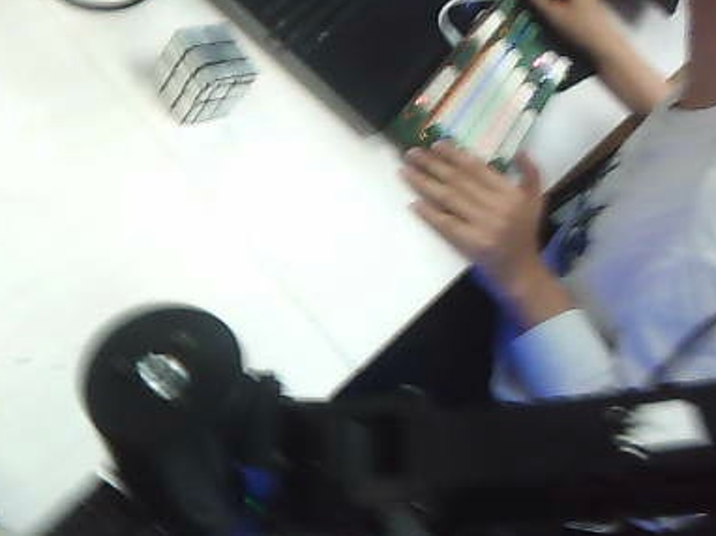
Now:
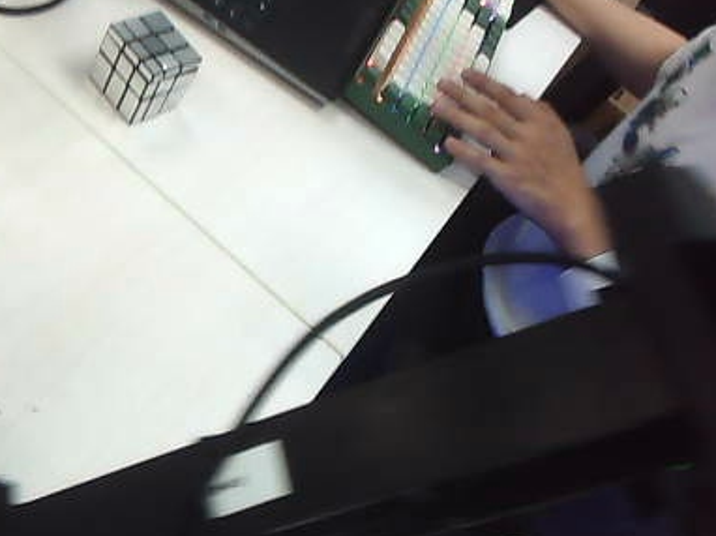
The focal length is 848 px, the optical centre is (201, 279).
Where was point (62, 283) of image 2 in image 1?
[97, 258]
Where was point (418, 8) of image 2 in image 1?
[472, 59]
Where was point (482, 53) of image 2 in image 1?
[529, 110]
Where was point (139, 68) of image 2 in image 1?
[197, 74]
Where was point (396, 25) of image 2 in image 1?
[448, 71]
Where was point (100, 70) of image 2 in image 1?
[161, 70]
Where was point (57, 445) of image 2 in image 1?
[71, 402]
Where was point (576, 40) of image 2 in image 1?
[625, 113]
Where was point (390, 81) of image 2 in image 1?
[435, 122]
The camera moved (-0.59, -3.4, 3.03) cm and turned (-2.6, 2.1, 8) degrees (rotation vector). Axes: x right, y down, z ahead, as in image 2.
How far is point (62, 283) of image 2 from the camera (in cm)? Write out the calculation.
Same point in image 1: (97, 258)
Lens distortion: small
Corrected for the turn = (97, 258) rotated by (2.6, -2.1, -8) degrees = (61, 236)
Parallax in y = 236 - 283 = -47 px
Pixels from centre = 236 - 279 = -43 px
Depth = (focal length · move down - pixels from centre · move ahead) / parallax = (848 · (-3.4) - (-43) · 3.03) / (-47) = (-2883.2 - (-130.29)) / (-47) = -2752.91 / (-47) = 58.6 cm
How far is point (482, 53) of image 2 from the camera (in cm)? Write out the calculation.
Same point in image 1: (529, 110)
Lens distortion: small
Corrected for the turn = (529, 110) rotated by (2.6, -2.1, -8) degrees = (468, 30)
Parallax in y = 30 - 53 = -23 px
Pixels from centre = 30 - 279 = -249 px
Depth = (focal length · move down - pixels from centre · move ahead) / parallax = (848 · (-3.4) - (-249) · 3.03) / (-23) = (-2883.2 - (-754.47)) / (-23) = -2128.73 / (-23) = 92.6 cm
